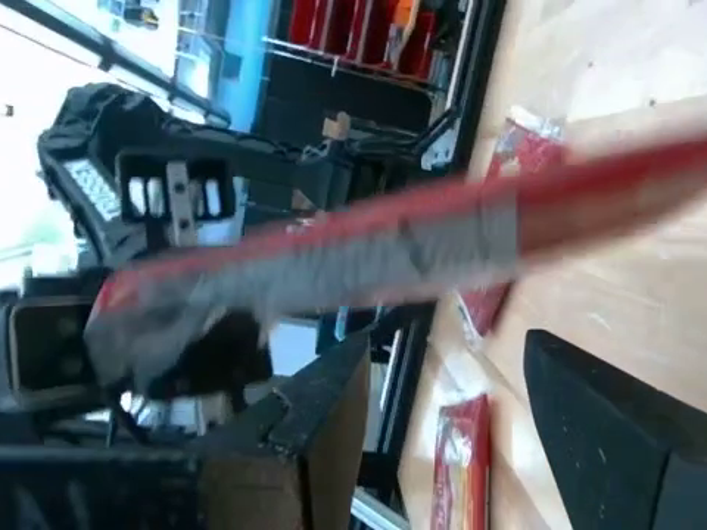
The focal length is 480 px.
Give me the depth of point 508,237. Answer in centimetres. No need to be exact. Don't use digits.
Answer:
ten centimetres
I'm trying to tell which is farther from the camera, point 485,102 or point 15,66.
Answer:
point 15,66
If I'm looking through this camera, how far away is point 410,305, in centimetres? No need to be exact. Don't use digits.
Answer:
fifty-six centimetres
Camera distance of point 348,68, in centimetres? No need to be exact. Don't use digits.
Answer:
three hundred eighty-five centimetres
